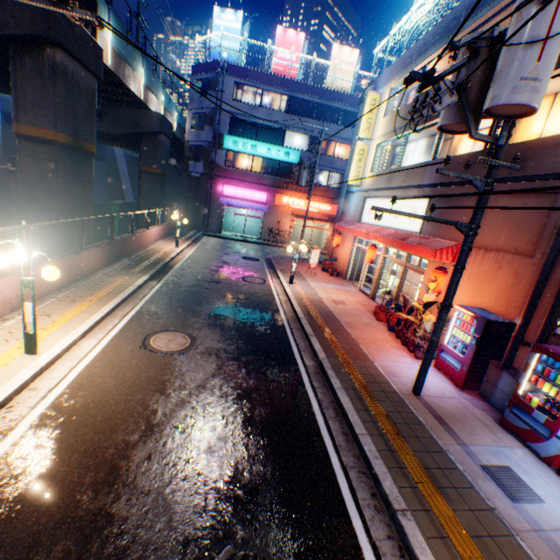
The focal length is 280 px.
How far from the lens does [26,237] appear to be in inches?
290

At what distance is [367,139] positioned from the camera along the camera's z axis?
680 inches

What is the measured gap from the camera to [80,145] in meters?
12.0

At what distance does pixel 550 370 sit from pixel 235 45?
3352cm

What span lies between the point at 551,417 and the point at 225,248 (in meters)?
21.3

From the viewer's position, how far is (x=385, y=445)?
519 cm

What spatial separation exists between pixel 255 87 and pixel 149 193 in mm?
14449

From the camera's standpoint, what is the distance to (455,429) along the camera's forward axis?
6.00 m

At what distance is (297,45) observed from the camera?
27797mm

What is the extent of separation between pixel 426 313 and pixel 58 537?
32.3ft

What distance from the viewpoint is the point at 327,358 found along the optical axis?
799 centimetres

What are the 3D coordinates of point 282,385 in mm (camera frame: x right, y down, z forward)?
(53, 2542, 6750)

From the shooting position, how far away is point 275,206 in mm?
30234

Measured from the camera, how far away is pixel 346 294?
15.1 metres

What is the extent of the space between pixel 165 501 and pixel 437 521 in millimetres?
3828

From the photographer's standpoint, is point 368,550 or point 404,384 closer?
point 368,550

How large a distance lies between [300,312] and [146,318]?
5.54 metres

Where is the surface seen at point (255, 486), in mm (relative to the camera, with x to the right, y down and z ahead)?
(-363, 3124, 4227)

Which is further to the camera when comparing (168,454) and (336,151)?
(336,151)

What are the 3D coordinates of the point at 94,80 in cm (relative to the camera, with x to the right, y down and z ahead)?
(-815, -876, 1227)

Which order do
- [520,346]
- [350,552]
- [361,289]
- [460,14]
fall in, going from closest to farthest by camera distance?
[350,552] < [520,346] < [460,14] < [361,289]

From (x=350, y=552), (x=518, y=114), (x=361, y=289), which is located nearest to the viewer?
(x=350, y=552)

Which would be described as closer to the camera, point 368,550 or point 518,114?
point 368,550
